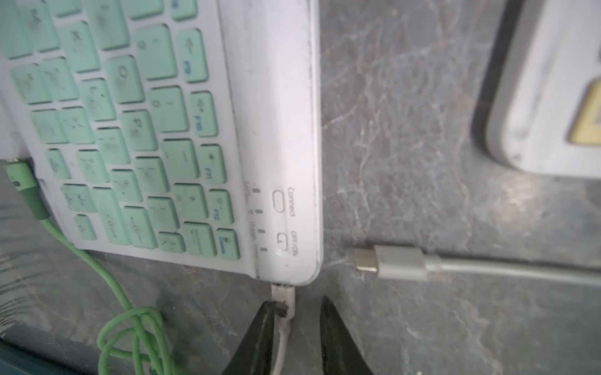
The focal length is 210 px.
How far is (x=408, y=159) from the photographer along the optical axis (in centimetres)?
6.5

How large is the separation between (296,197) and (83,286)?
17.7 cm

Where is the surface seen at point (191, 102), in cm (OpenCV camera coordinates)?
(-3.7, -2.8, 7.2)

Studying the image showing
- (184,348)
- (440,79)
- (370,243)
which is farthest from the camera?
(184,348)

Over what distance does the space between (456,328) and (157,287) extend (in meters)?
0.150

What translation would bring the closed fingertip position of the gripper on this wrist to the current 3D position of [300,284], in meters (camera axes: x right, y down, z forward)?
(0.001, -0.014, -0.008)

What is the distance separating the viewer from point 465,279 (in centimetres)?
7.4

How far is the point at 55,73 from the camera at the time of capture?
3.28 inches

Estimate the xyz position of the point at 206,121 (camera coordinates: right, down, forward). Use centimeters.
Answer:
(-3.2, -2.2, 7.3)

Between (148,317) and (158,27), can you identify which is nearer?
(158,27)

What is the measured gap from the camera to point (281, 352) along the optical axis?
0.105 meters

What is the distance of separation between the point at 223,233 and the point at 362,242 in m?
0.057

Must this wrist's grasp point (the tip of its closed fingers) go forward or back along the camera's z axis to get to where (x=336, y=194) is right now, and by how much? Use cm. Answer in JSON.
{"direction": "back", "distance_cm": 2.0}

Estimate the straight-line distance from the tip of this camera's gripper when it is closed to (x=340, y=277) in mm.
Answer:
25

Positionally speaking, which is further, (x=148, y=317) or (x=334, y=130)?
(x=148, y=317)

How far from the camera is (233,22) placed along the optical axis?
61 mm

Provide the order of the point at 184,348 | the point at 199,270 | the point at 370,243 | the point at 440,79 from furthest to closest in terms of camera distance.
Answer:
1. the point at 184,348
2. the point at 199,270
3. the point at 370,243
4. the point at 440,79

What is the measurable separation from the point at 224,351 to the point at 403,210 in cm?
13.0

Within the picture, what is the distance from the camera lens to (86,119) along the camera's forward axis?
0.088 m

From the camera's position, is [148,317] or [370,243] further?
[148,317]

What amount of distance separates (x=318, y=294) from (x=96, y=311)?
173 mm

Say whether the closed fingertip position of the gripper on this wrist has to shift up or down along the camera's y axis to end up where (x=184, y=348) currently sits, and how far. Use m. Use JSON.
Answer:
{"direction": "down", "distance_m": 0.048}

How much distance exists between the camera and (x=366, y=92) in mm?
62

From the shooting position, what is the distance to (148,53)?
0.071m

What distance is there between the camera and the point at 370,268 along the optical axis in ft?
0.229

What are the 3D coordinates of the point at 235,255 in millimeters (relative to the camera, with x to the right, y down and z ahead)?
(-27, 27, 91)

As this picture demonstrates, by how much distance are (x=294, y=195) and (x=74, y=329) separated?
236 millimetres
